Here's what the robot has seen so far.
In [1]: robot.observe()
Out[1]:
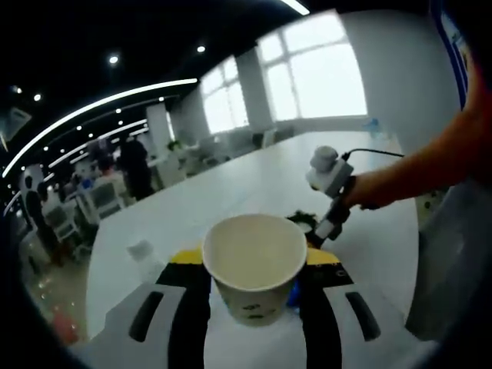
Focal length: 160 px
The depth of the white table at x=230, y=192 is 681 millimetres.
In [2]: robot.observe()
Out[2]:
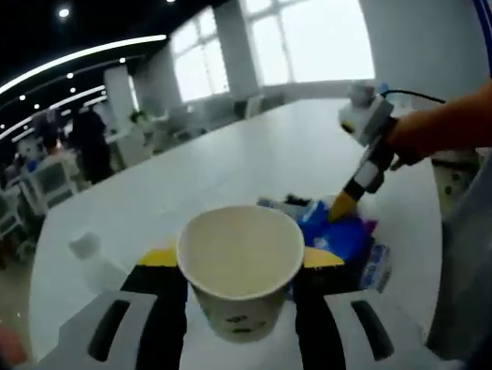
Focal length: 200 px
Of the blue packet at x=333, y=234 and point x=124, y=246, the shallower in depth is the blue packet at x=333, y=234.
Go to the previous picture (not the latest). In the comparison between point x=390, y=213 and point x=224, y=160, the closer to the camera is point x=390, y=213.
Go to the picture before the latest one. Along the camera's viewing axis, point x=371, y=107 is 1645 millimetres out.
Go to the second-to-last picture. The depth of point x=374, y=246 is 249 millimetres.
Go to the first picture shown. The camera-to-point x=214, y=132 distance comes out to 4473 millimetres.
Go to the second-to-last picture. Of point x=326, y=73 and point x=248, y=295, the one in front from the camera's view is point x=248, y=295.
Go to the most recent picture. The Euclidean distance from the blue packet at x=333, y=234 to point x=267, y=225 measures 147 millimetres.
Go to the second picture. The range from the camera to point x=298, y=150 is 685 millimetres.
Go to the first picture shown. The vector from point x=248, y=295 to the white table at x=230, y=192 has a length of 621 millimetres.
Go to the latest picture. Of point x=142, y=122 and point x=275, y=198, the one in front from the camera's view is point x=275, y=198.
